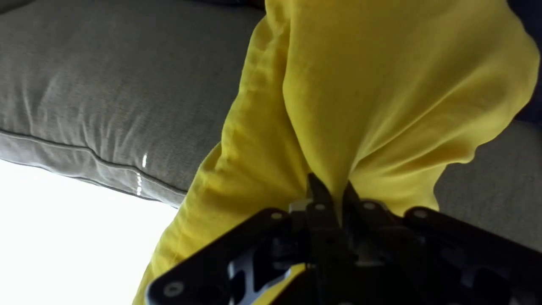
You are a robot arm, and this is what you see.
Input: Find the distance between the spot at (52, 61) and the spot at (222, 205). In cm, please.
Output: About 58.9 centimetres.
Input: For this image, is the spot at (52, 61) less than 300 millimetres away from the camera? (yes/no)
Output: no
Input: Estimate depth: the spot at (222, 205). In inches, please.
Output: I'd say 7.0 inches.
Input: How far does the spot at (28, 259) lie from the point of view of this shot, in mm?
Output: Maybe 739 millimetres.
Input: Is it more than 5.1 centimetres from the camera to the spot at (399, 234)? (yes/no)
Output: yes
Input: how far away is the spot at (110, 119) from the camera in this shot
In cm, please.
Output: About 56.3 centimetres from the camera.
